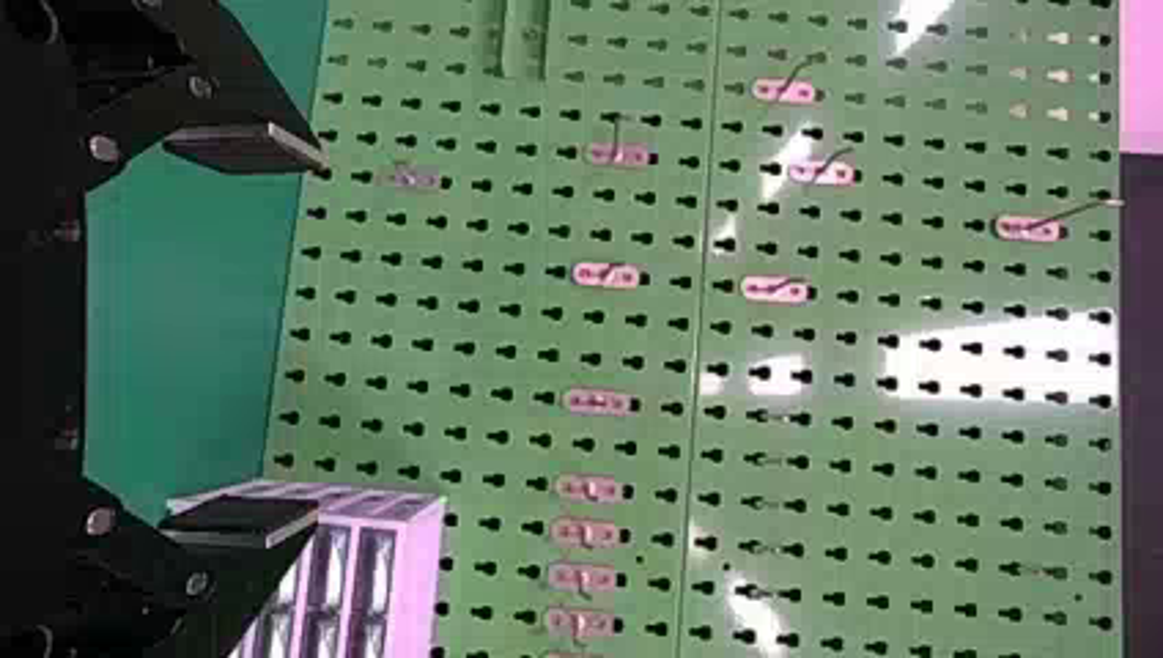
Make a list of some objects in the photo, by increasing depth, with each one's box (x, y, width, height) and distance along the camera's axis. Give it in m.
- pink pegboard hook: [546, 609, 74, 35]; 0.672 m
- pink pegboard hook: [549, 562, 71, 36]; 0.678 m
- pink pegboard hook: [551, 518, 72, 33]; 0.682 m
- pink pegboard hook: [557, 474, 68, 30]; 0.688 m
- pink pegboard hook: [565, 389, 71, 28]; 0.701 m
- green pegboard: [266, 0, 853, 658]; 0.703 m
- pink pegboard hook: [741, 277, 71, 27]; 0.707 m
- pink pegboard hook: [993, 217, 74, 27]; 0.708 m
- pink pegboard hook: [573, 263, 69, 28]; 0.711 m
- pink pegboard hook: [790, 162, 66, 24]; 0.720 m
- pink pegboard hook: [587, 143, 66, 27]; 0.724 m
- pink pegboard hook: [387, 162, 55, 30]; 0.726 m
- pink pegboard hook: [752, 80, 65, 24]; 0.731 m

